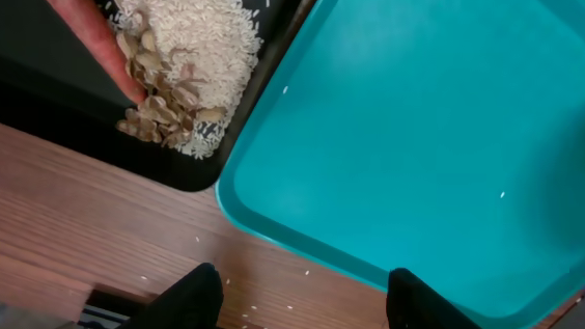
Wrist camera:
Along the viewing direction, how far away is the small orange carrot at 76,26?
1: 8.8 in
2: 4.6 in
3: 2.4 in
1: 8.8 in
Need depth of the spot at 512,191 from the camera.
1: 4.1 in
2: 7.2 in
3: 2.4 in
4: 12.6 in
4: 12.6 in
Taking 20 in as the threshold, is the spot at 217,57 beyond it from the camera?
1: Yes
2: No
2: No
Tell me the distance between the camera and the shallow black rectangular tray at 33,98.
1: 93.2 in
2: 21.7 in
3: 10.5 in
4: 45.0 in
3: 10.5 in
Depth of the spot at 466,98 from the viewer?
1: 6.9 in
2: 10.8 in
3: 16.9 in
4: 4.4 in
2: 10.8 in
For this image, is the brown wooden table at 65,232 less than 8 in away from the camera?
1: No
2: Yes
1: No
